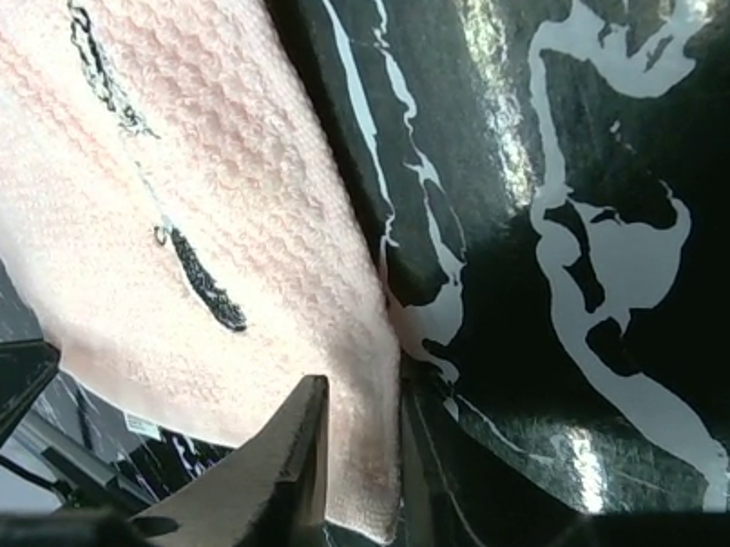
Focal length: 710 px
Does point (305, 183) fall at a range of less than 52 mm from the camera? No
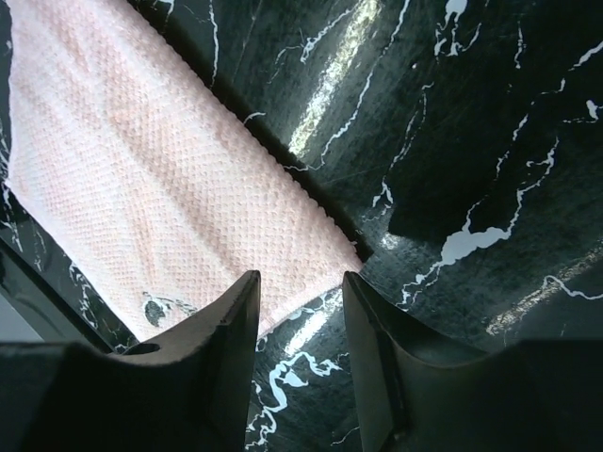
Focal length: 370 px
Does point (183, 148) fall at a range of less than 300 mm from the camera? Yes
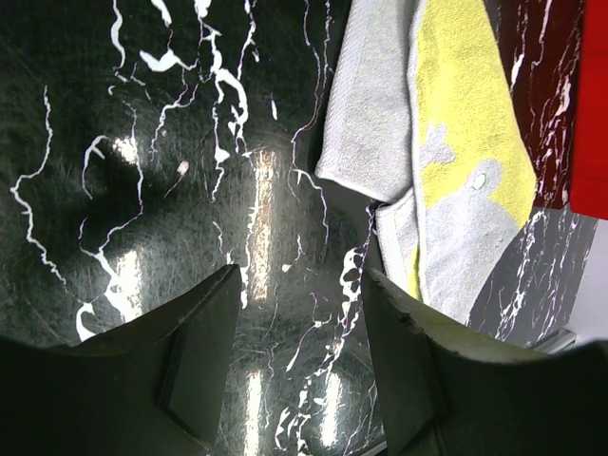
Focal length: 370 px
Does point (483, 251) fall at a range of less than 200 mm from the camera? No
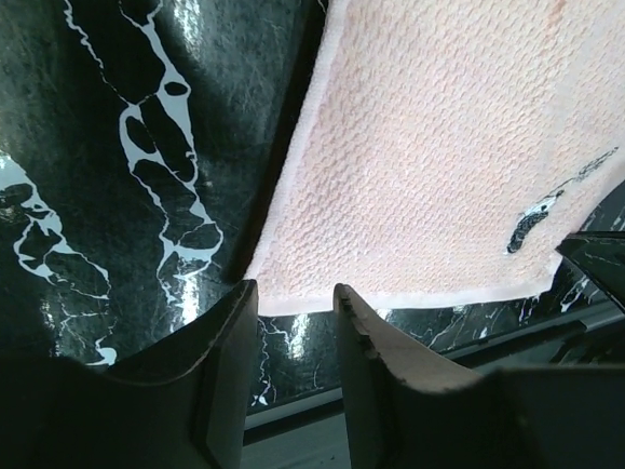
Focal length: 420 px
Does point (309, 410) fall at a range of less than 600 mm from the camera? Yes
